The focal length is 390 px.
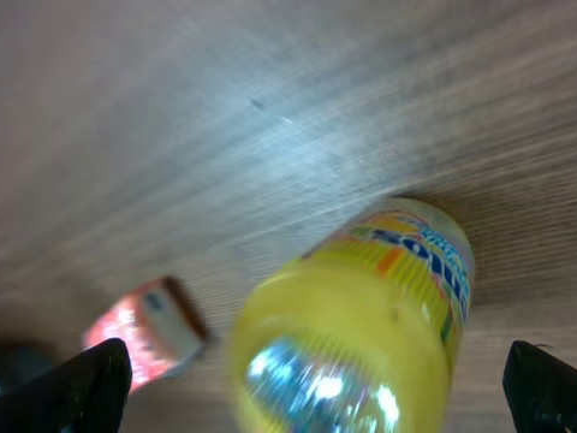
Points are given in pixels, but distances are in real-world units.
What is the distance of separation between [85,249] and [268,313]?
247mm

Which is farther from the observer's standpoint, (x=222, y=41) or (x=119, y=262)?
(x=119, y=262)

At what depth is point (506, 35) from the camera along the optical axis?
0.415ft

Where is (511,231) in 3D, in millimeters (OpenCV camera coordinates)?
(85, 6, 142)

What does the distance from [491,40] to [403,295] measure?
0.100 m

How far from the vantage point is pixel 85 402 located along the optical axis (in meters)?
0.081

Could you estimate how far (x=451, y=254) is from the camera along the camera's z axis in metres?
0.120

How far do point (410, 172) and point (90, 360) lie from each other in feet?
0.413

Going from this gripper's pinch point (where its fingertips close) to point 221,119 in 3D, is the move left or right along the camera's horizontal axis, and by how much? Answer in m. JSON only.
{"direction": "left", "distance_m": 0.040}

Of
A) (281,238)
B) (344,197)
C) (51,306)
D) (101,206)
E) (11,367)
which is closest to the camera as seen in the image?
(344,197)

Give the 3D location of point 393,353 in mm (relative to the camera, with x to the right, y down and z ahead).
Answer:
(21, 27, 77)

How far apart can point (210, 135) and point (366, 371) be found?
15.7 cm

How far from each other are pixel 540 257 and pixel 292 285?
0.105m

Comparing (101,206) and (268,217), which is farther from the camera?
(101,206)

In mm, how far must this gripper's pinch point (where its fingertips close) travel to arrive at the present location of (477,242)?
91

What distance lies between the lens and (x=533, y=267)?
0.142m

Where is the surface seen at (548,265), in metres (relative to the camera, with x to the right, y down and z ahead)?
(0.098, 0.018, 0.139)

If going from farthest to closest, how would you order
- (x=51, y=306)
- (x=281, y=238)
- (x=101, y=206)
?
1. (x=51, y=306)
2. (x=101, y=206)
3. (x=281, y=238)

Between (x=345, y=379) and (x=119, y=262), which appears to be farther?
(x=119, y=262)

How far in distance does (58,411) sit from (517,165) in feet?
0.490

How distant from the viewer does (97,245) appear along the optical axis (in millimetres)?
286

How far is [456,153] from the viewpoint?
145mm

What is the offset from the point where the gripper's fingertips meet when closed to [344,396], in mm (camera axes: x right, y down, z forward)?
(5, 3, -14)

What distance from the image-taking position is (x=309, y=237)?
0.626 feet

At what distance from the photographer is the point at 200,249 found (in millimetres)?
233

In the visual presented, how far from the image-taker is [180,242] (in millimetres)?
239

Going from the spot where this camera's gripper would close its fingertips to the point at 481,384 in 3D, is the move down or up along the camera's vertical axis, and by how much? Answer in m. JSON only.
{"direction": "down", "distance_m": 0.040}
